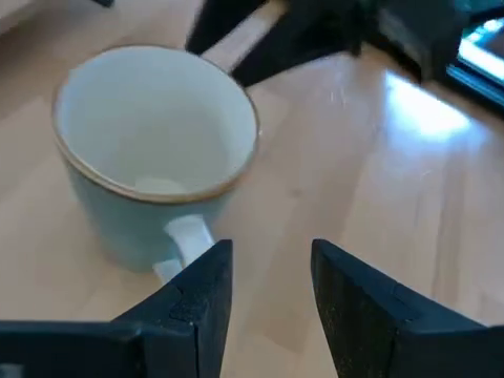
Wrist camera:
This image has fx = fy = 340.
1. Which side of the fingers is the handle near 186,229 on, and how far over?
Left: 3.4 centimeters.
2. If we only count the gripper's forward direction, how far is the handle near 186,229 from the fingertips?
4.0 centimeters.
